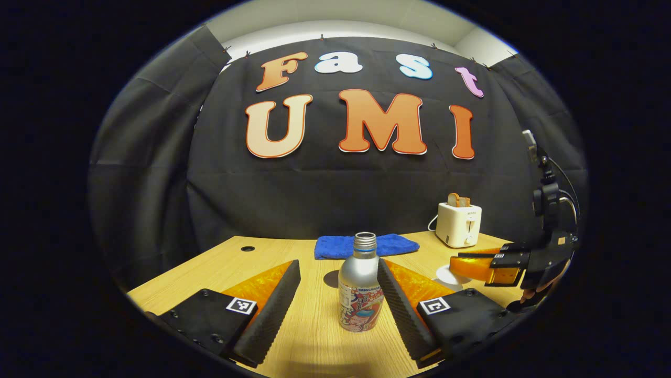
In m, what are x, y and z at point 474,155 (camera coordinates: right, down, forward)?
(0.626, -0.189, 0.543)

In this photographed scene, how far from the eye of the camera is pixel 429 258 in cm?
41.3

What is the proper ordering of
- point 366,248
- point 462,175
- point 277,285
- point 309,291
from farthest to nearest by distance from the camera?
point 462,175 > point 309,291 > point 366,248 > point 277,285

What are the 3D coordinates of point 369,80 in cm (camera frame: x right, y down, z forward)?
(15.4, -56.6, 58.2)

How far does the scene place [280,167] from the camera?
612mm

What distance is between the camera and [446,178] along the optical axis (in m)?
0.61

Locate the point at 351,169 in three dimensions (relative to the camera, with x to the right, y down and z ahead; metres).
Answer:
(0.061, -0.093, 0.605)

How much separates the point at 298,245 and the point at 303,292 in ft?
0.98

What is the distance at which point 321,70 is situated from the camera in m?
0.60

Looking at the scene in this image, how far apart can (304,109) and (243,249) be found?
0.65 m

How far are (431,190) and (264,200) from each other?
69.3cm

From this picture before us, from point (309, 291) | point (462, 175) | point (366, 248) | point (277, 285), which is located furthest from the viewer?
point (462, 175)

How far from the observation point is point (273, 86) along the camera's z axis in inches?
24.52

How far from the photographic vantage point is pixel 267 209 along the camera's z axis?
63.3 centimetres

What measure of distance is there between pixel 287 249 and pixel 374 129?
0.59 meters

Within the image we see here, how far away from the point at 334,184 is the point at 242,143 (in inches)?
17.31

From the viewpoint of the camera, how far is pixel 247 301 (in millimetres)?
65

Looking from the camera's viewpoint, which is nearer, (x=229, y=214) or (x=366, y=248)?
(x=366, y=248)

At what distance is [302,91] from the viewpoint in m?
0.61

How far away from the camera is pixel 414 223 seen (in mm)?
664

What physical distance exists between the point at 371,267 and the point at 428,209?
60.1cm

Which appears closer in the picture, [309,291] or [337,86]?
[309,291]
